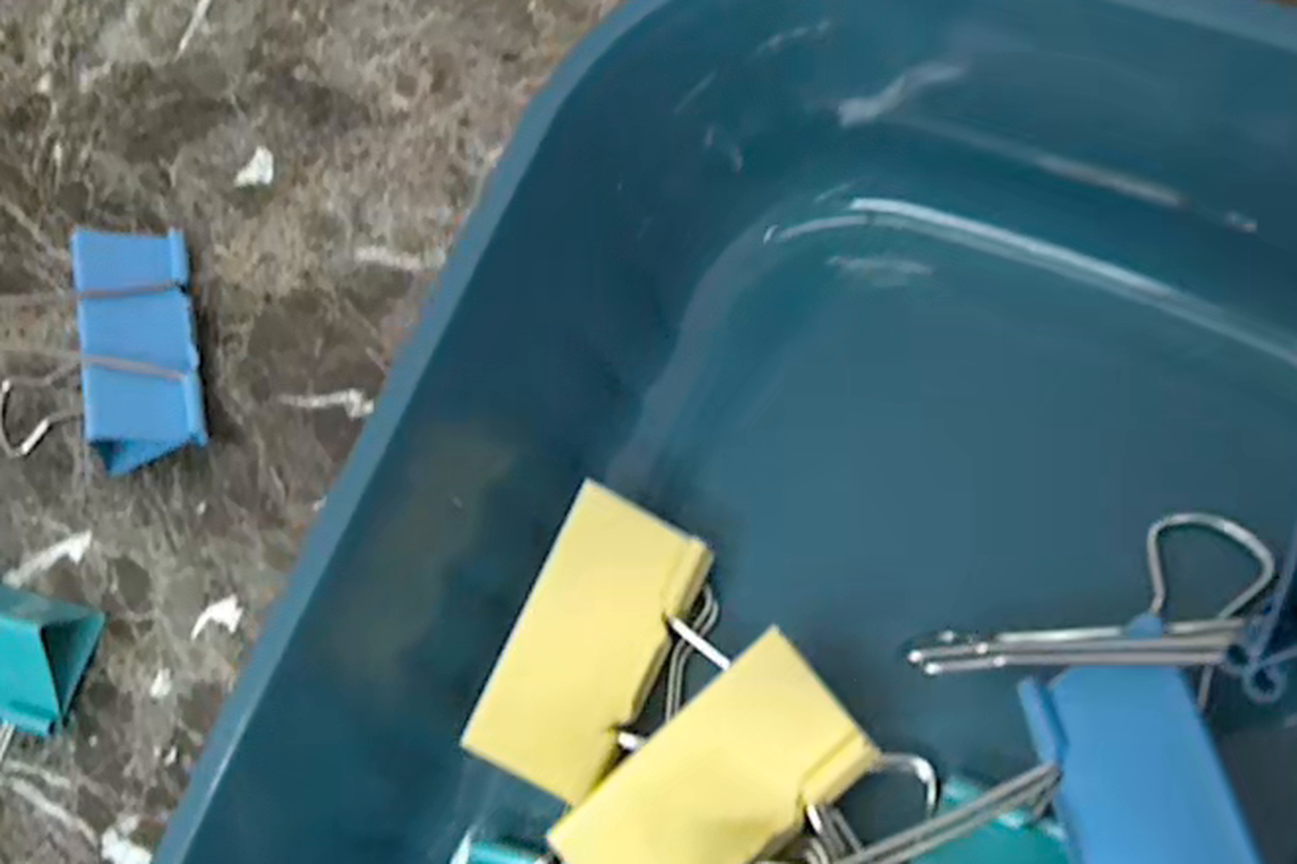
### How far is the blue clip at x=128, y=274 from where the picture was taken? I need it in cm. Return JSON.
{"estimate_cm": 30.7}

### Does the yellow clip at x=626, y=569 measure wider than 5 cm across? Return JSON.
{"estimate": false}

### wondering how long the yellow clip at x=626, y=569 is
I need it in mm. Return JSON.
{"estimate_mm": 49}

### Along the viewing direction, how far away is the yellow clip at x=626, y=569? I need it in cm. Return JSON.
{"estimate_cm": 24.0}

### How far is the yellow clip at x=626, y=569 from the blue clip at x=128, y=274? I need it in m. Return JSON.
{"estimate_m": 0.144}

